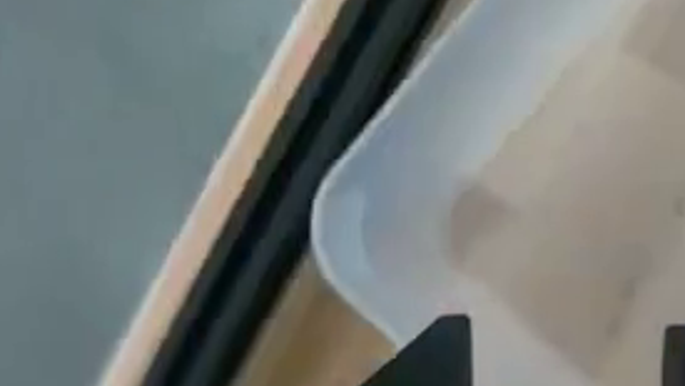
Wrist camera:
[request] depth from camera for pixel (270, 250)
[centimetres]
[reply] 25.0
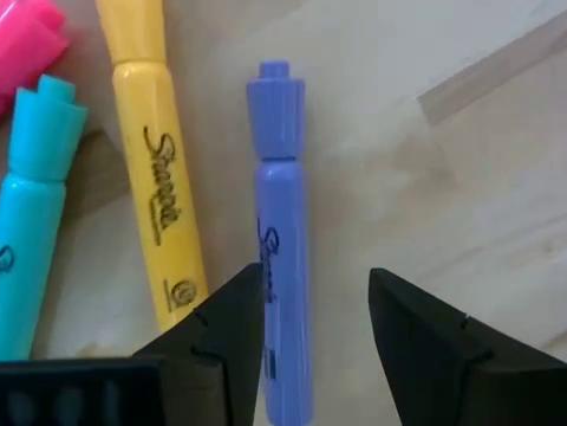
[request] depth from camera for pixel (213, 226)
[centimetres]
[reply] 12.9
